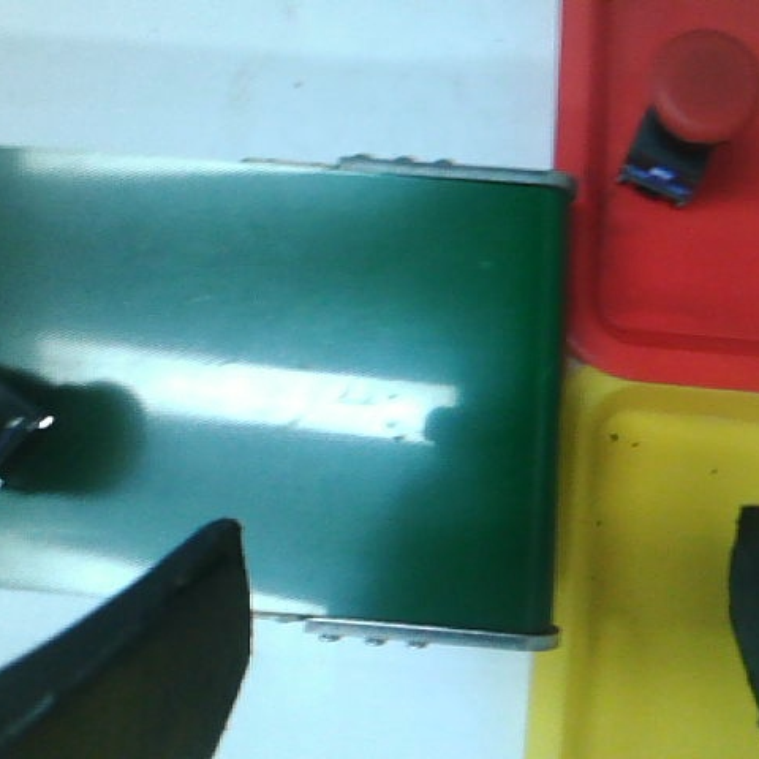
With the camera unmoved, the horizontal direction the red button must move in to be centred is left.
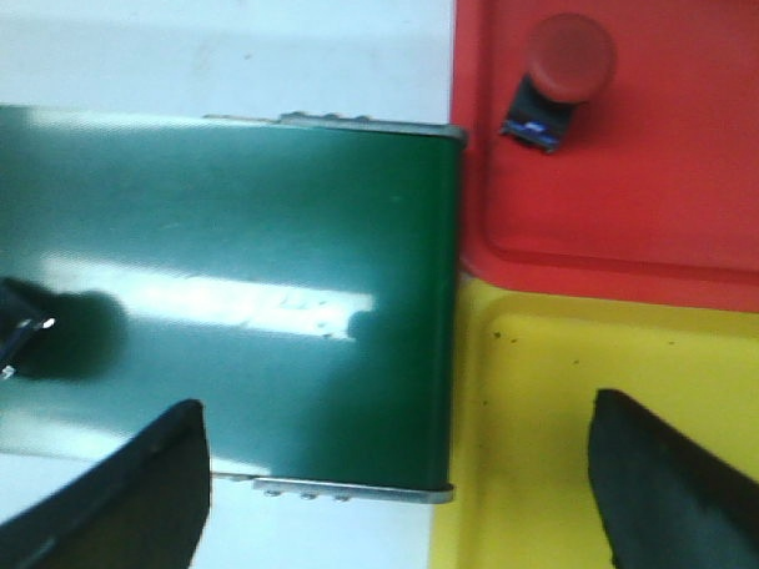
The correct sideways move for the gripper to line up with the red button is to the right.
